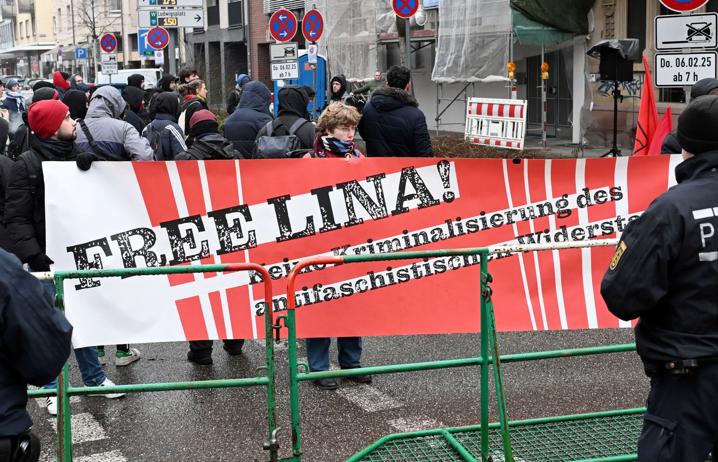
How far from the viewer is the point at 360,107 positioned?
1375cm

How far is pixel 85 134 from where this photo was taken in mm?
7885

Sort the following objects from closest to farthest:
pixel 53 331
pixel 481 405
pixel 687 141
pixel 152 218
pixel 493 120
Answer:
pixel 53 331
pixel 687 141
pixel 481 405
pixel 152 218
pixel 493 120

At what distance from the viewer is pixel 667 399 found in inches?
140

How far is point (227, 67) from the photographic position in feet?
165

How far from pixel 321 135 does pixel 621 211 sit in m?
2.12

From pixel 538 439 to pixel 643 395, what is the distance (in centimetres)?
119

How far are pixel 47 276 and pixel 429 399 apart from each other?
277 cm

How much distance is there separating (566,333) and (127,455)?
3.96 metres

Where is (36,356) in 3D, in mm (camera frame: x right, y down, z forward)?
(-942, 367, 2960)

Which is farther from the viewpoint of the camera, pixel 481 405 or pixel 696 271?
pixel 481 405

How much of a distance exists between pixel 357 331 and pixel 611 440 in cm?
167

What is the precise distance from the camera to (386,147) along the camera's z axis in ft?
27.3

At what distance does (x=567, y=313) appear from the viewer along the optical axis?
6.64 meters

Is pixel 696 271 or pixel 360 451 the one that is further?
pixel 360 451

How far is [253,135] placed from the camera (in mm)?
9787

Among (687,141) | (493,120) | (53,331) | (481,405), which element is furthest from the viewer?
(493,120)

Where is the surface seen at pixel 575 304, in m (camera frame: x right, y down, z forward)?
(1.39, 0.47, 6.66)

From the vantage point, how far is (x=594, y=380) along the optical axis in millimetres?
6924

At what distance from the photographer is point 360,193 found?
6.70 m

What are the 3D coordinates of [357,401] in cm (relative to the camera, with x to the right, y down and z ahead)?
(-1, 110, 662)

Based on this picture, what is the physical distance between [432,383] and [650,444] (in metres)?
3.51
